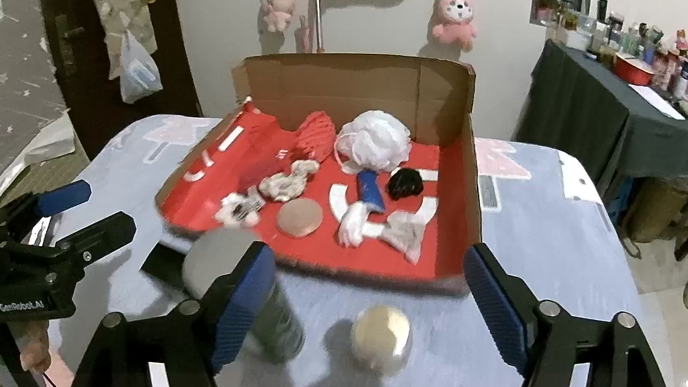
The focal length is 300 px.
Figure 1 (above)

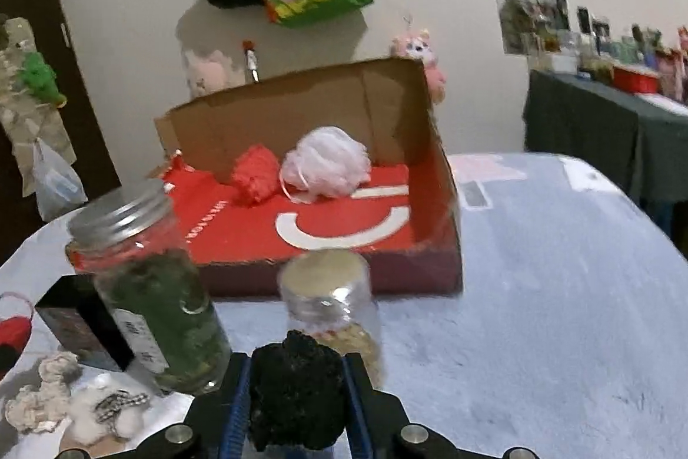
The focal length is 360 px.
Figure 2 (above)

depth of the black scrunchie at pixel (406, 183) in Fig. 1 35.5 centimetres.
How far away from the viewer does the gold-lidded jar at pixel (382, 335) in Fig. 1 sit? 16.9 centimetres.
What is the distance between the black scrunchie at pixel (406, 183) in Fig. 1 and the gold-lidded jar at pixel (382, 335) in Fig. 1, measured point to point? 20.9 centimetres.
